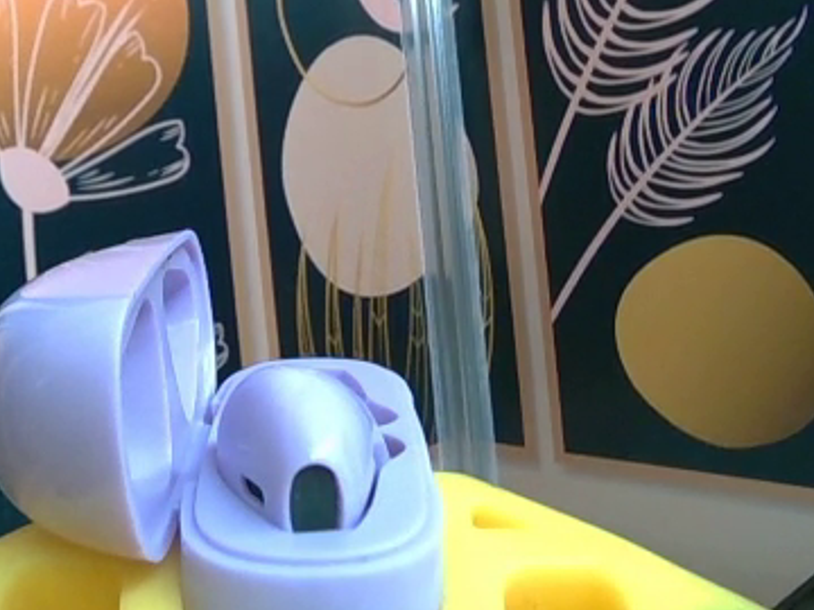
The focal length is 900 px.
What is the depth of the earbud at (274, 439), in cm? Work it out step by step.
Actual size ≈ 1.3 cm
Opposite edges: (217, 418), (377, 477)
Apparent size = √((377 − 217)² + (477 − 418)²) = 171 px
Distance = focal length × actual size / apparent size = 900 × 1.3 / 171 = 6.8 cm
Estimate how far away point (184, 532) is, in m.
0.07
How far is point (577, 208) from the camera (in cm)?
83.2
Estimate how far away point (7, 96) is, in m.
0.60
